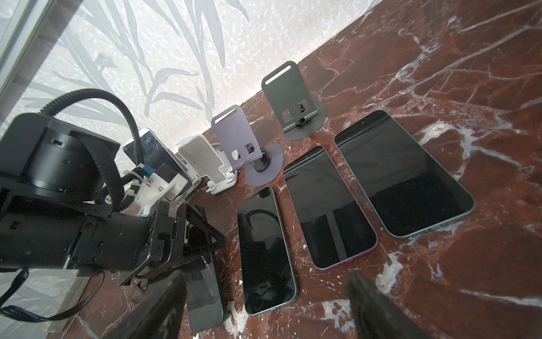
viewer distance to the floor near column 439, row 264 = 157 millimeters.
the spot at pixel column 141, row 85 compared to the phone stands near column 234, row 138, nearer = The phone stands near column 234, row 138.
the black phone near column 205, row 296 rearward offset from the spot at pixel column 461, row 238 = 102 millimeters.
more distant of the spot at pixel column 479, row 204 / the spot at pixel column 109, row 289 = The spot at pixel column 109, row 289.
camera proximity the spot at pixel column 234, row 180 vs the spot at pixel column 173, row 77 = The spot at pixel column 234, row 180.
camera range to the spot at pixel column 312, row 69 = 410 millimeters.
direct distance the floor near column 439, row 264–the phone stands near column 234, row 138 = 262 millimeters.
